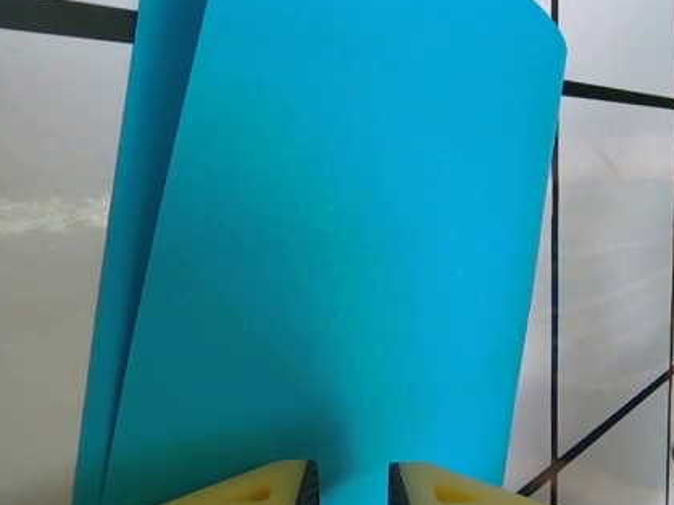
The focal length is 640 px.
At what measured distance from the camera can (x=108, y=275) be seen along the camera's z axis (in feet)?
0.252

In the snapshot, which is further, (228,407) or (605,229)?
(605,229)

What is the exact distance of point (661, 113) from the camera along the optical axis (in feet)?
0.709

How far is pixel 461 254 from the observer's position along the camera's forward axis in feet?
0.378

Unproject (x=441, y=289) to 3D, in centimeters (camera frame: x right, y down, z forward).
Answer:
(1.8, 0.6, 11.1)

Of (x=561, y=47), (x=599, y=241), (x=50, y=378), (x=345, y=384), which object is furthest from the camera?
(x=599, y=241)

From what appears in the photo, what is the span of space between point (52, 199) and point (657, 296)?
0.692ft

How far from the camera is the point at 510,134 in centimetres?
12.5

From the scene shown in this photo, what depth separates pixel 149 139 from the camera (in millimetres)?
79

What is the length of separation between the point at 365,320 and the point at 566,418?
0.101 meters

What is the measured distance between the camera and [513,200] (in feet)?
0.418

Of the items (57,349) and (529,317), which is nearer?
(57,349)

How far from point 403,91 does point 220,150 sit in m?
0.036

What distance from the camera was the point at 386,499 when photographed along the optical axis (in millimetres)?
107

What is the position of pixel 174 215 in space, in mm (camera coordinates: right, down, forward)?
(-20, -5, 79)

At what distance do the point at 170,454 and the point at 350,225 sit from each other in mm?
41

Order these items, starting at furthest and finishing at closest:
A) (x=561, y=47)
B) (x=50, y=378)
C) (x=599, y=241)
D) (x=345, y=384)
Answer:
(x=599, y=241), (x=561, y=47), (x=345, y=384), (x=50, y=378)

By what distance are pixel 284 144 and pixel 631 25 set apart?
0.497 feet

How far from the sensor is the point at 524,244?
134mm

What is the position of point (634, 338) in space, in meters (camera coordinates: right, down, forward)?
(0.099, 0.028, 0.209)

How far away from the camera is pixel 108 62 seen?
75mm

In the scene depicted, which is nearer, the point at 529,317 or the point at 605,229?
the point at 529,317
